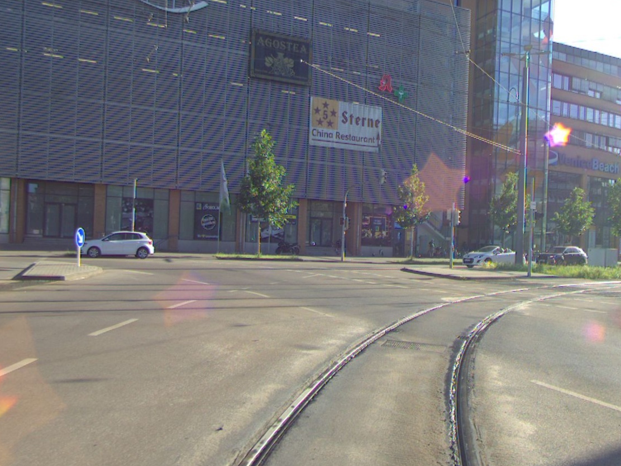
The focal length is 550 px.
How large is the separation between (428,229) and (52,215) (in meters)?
32.8

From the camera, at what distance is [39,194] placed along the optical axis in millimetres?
42130

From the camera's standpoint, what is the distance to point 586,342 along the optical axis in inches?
314

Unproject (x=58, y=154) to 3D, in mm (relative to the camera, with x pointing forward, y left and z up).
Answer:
(40060, 17841, 5375)

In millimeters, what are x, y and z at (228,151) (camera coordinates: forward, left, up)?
(44519, 6486, 6263)

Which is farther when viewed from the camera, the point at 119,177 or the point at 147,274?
the point at 119,177

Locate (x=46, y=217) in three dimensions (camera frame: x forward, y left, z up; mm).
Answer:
(42287, 19674, 1157)

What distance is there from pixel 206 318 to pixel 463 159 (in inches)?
2199

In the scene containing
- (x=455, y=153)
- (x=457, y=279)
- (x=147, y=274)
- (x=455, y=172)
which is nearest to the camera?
(x=147, y=274)

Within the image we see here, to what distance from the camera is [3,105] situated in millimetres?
39081

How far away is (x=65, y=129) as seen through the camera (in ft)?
132

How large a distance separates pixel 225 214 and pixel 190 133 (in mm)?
6704

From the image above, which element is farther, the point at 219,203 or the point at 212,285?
the point at 219,203

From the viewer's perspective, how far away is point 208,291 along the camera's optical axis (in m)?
12.1

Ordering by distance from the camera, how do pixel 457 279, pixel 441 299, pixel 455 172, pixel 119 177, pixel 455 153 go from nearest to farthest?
pixel 441 299 → pixel 457 279 → pixel 119 177 → pixel 455 172 → pixel 455 153

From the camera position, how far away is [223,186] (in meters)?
42.4

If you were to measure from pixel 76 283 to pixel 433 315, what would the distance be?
311 inches

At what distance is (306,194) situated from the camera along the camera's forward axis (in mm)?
47663

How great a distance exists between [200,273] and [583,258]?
25.5 metres

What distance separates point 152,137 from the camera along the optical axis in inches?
1669

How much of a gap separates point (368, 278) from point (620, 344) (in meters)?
11.4

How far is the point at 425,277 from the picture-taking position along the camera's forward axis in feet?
68.2

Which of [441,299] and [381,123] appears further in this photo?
[381,123]
